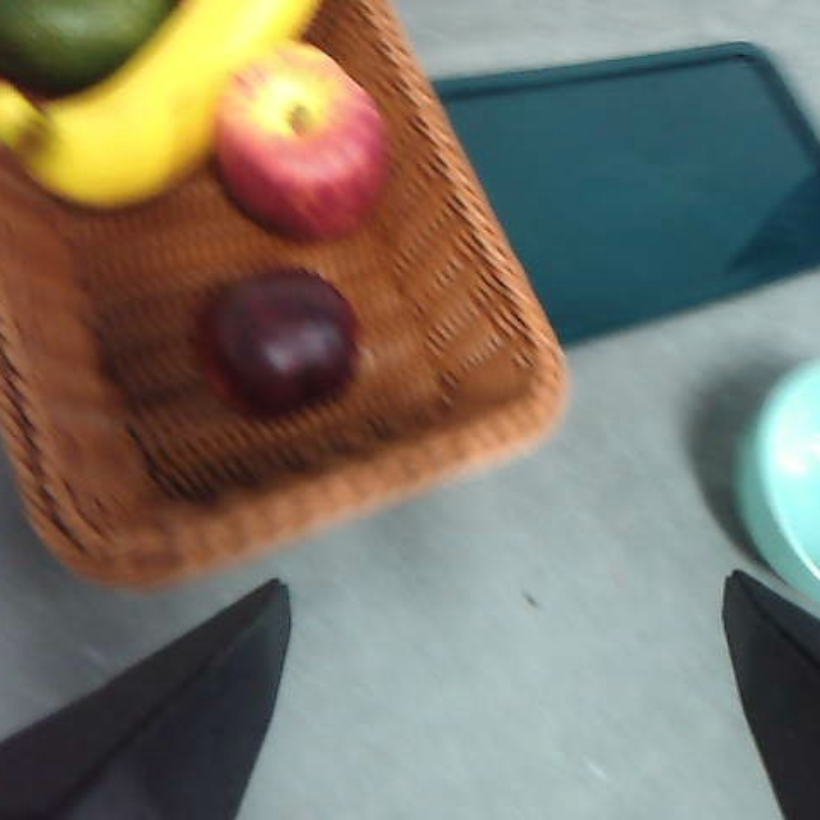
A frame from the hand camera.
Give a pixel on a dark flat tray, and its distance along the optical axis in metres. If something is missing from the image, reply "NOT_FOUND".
<651, 180>, 0.45 metres
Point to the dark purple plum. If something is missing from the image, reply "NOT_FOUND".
<282, 339>
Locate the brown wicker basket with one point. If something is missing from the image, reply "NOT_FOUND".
<479, 323>
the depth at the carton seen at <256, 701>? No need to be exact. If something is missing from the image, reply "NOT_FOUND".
NOT_FOUND
